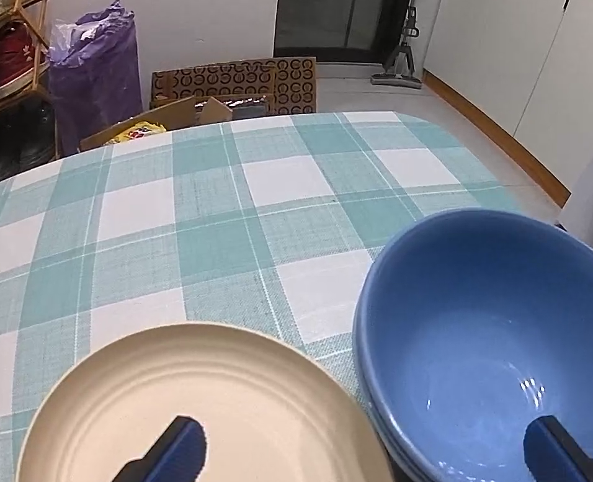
How far does point (191, 87) lie from the point of view of this shot? [cm]
Approx. 102.0 cm.

Depth of point (471, 251) from the viewer? [cm]
Approx. 20.4 cm.

Does point (377, 479) appear closer to the camera than point (579, 190) in this picture? Return a boolean.
True

For this image, determine the depth of point (361, 456). [cm]
Approx. 16.6 cm.

